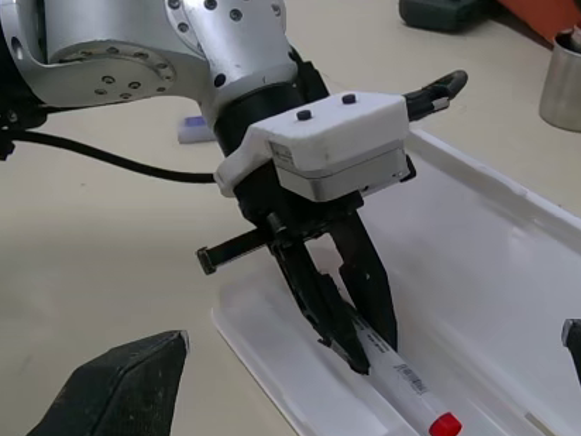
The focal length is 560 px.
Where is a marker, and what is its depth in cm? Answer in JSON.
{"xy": [395, 380], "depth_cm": 27.6}
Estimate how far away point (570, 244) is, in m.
0.24
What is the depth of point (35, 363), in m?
0.31
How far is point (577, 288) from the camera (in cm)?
24.3
